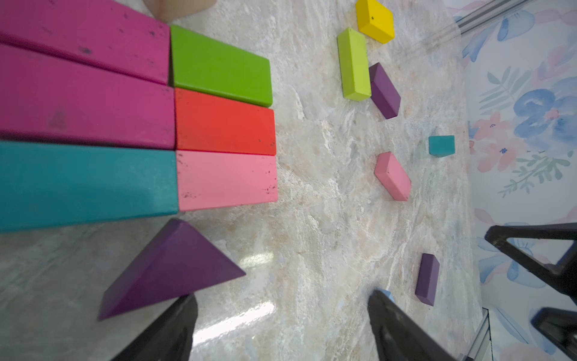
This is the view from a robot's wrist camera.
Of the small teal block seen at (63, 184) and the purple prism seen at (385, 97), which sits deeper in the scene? It would be the purple prism.
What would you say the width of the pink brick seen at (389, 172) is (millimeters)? It measures about 32 millimeters.
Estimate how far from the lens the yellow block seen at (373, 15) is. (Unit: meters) Somewhere near 0.229 meters.
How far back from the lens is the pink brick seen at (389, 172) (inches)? About 9.0 inches from the camera.
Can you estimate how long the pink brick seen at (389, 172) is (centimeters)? Roughly 6.3 centimeters at its longest.
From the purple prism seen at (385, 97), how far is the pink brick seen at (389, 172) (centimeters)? It's about 8.3 centimeters.
